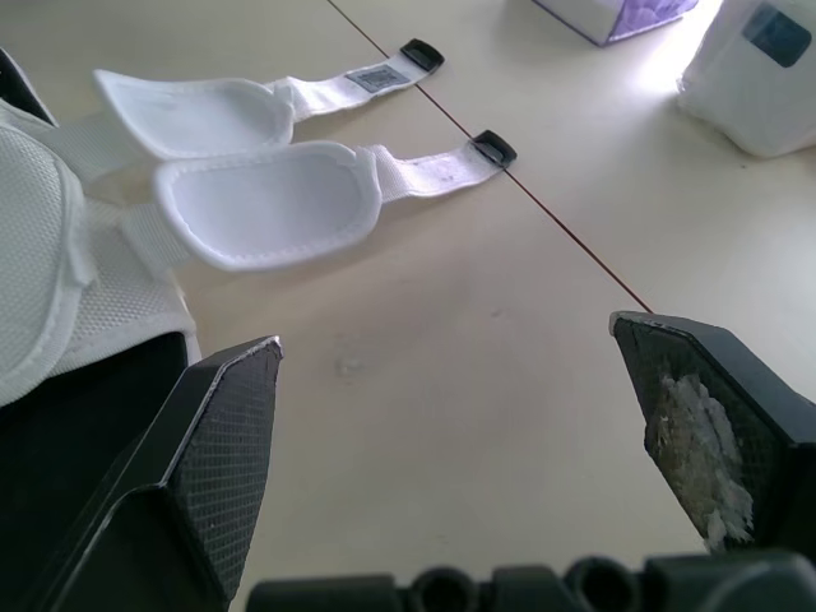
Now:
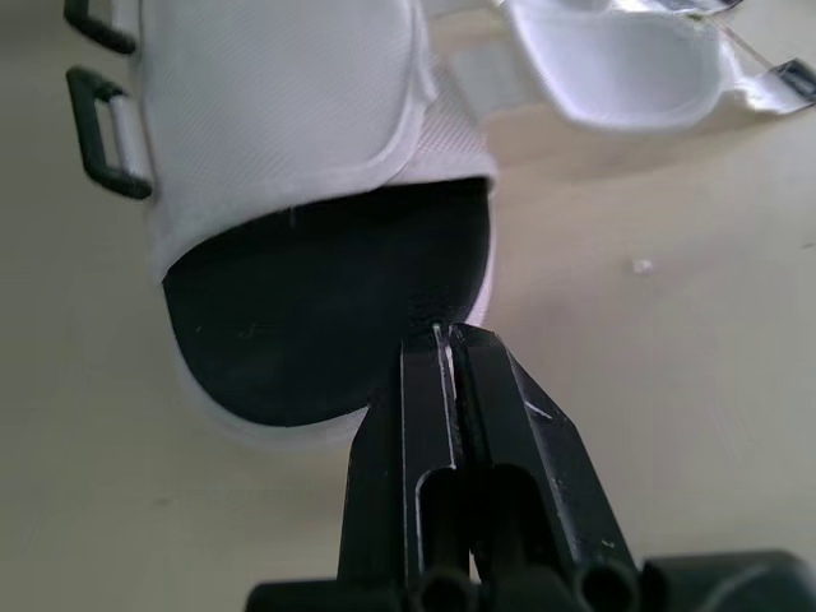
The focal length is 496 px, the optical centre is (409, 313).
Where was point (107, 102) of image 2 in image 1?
out of view
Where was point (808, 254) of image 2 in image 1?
[504, 311]
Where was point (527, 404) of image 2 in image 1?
on the gripper
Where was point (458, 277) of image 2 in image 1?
hidden
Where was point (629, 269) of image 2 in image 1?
[350, 360]
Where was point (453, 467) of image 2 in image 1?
on the gripper
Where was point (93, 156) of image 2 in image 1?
out of view
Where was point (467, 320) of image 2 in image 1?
hidden
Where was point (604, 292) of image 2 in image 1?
[328, 388]
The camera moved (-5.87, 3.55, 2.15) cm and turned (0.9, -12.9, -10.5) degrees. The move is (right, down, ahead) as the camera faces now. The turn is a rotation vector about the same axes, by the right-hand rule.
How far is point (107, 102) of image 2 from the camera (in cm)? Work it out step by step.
Match in image 1: out of view, so can't triangulate
Depth ~ 12.9 cm
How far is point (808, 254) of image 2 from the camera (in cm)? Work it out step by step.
Match in image 1: (504, 311)
Lens distortion: too large to triangulate
Depth ~ 17.5 cm
